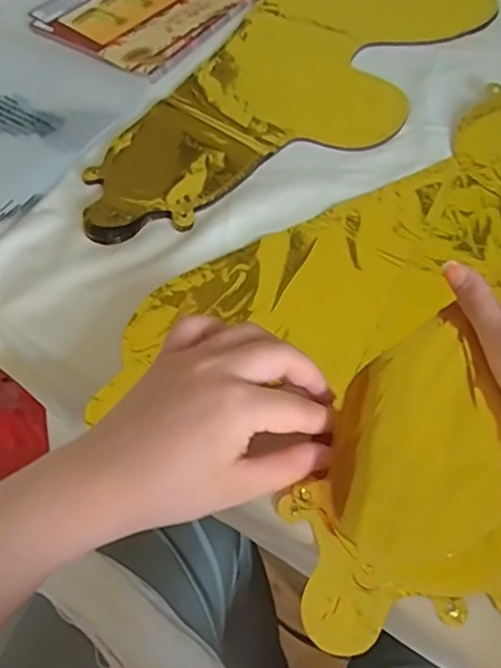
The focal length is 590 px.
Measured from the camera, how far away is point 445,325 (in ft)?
1.221

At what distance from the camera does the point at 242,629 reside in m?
0.616

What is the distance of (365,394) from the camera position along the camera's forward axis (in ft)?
1.124

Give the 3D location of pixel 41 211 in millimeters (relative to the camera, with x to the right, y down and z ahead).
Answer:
(-159, -94, 450)

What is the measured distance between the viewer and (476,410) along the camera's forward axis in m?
0.338

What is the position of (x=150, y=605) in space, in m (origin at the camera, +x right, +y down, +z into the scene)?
(-0.082, 0.223, 0.492)

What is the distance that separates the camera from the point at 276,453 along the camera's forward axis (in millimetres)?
311

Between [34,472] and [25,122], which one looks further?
[25,122]

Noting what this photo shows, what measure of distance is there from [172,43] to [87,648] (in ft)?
1.723

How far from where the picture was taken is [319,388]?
1.081 feet

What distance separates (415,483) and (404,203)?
21.0 cm

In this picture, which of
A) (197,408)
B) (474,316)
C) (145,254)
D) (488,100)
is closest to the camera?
(197,408)

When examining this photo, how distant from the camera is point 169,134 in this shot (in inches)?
18.77

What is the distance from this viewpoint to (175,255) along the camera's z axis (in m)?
0.424

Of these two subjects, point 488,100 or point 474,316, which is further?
point 488,100

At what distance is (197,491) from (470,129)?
13.94 inches

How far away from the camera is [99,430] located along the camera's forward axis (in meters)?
0.311

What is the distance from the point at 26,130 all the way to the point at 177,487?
360 mm

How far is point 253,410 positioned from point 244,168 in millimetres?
235

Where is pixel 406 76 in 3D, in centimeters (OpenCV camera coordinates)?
(13.3, -21.9, 49.7)

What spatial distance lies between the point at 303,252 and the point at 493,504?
7.77 inches

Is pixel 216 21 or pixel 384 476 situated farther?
pixel 216 21

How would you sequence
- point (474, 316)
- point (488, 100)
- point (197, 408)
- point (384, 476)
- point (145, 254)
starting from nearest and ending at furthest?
point (197, 408) → point (384, 476) → point (474, 316) → point (145, 254) → point (488, 100)
